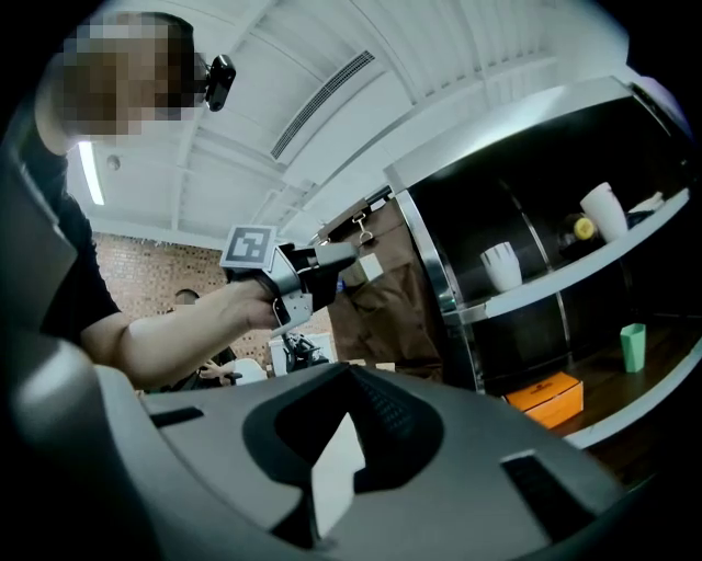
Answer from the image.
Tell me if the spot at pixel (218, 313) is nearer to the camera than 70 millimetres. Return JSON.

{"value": false}

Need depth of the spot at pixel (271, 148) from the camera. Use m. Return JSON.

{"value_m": 1.411}

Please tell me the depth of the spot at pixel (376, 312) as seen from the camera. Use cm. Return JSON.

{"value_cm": 27.4}

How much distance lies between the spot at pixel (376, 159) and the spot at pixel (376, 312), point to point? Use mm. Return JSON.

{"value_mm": 2466}

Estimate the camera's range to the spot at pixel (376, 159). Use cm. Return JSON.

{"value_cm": 200.2}

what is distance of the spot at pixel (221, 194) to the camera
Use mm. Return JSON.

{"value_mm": 1980}

